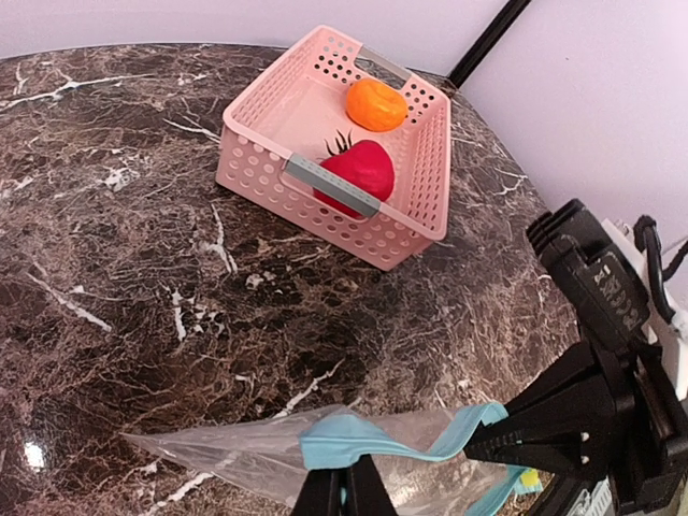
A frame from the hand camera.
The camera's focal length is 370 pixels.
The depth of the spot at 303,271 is 32.7 centimeters.
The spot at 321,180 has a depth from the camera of 27.3 centimeters.
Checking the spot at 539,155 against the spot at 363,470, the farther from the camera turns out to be the spot at 539,155.
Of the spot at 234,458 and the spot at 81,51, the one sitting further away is the spot at 81,51.
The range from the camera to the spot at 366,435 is 8.8 centimeters.
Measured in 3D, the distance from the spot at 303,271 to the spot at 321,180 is 9.0 centimeters.
